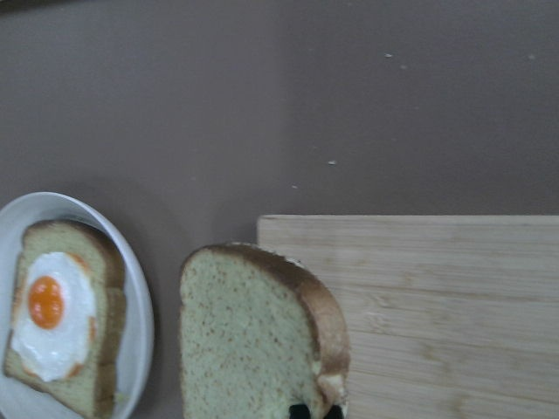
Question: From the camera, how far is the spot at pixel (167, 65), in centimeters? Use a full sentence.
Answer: From the lens, the spot at pixel (167, 65) is about 33.1 cm away.

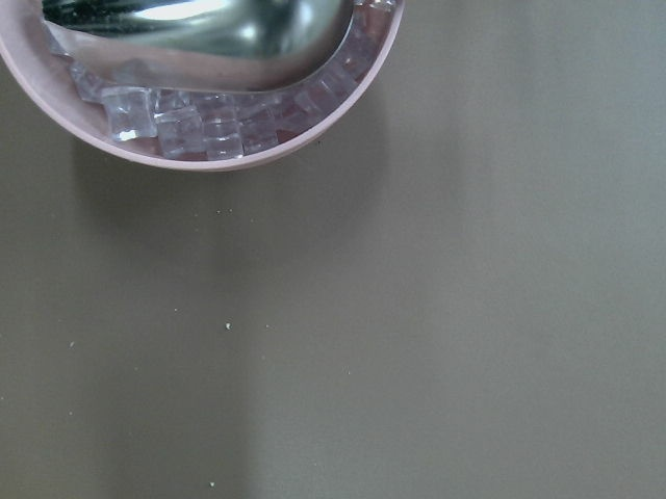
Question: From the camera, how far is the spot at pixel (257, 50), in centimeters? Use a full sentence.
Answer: From the lens, the spot at pixel (257, 50) is about 22.4 cm away.

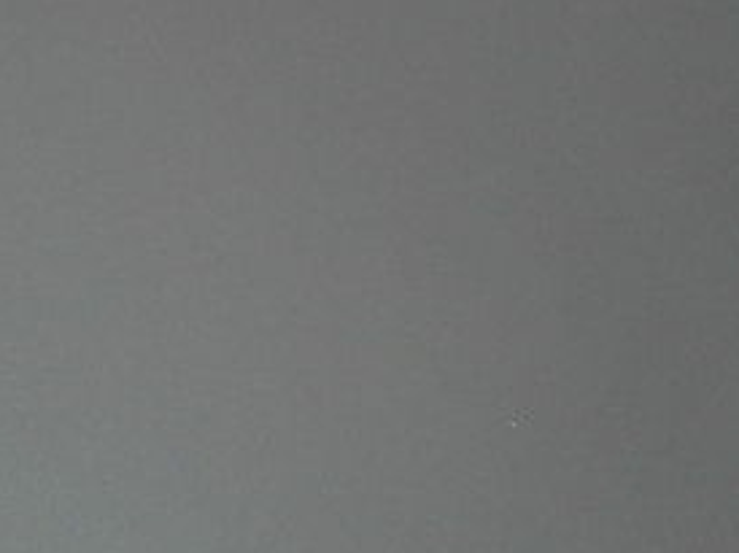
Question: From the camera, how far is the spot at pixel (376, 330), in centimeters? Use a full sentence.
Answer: From the lens, the spot at pixel (376, 330) is about 35.7 cm away.

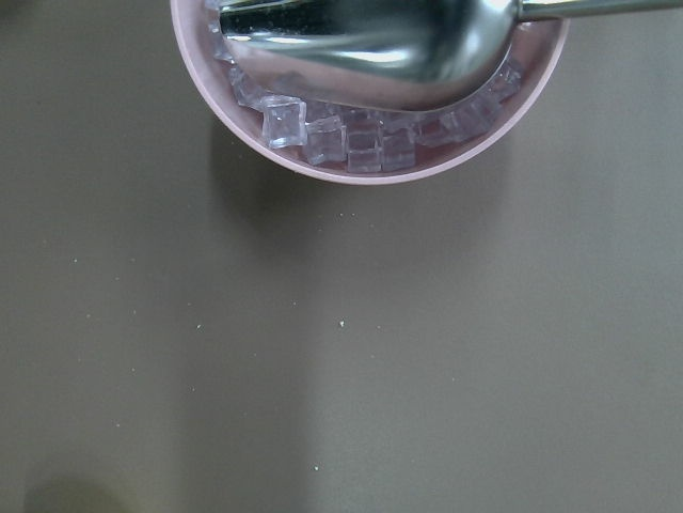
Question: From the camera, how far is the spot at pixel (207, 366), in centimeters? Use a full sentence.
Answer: From the lens, the spot at pixel (207, 366) is about 33.7 cm away.

